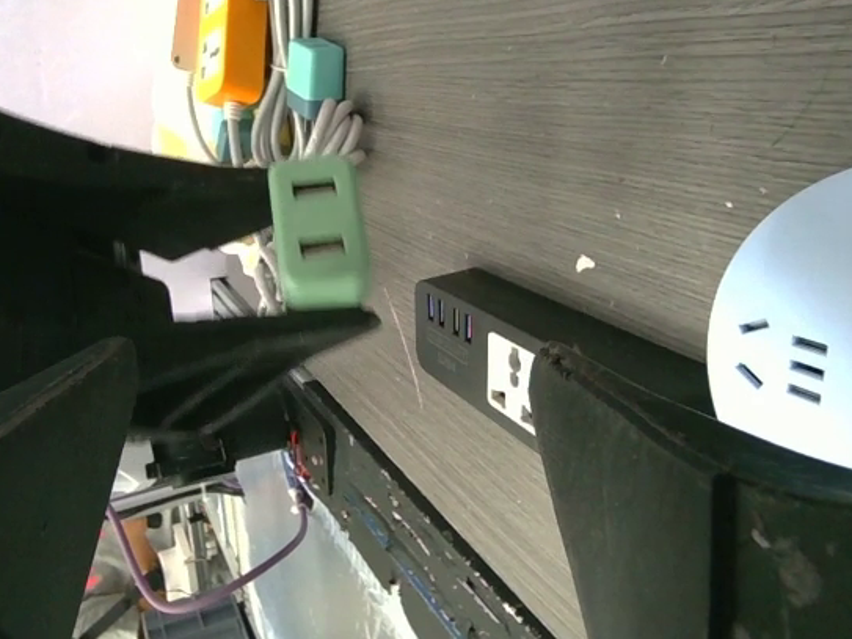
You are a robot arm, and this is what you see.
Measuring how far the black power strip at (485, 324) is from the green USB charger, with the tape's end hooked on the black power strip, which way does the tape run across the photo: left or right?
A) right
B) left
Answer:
B
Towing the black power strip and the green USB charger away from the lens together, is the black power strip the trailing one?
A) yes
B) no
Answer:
B
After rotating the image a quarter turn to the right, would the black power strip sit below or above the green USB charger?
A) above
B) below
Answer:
B
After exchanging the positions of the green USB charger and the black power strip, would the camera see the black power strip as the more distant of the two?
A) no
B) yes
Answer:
A
